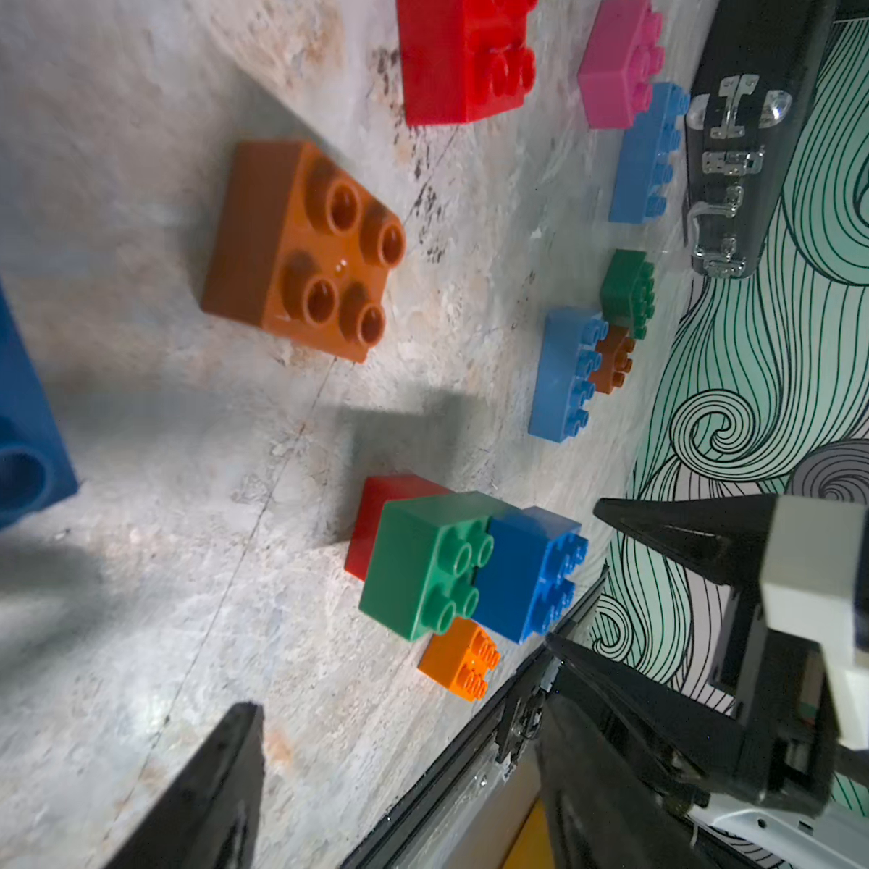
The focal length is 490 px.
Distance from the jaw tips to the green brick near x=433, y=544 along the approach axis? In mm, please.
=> About 43 millimetres, forward only.
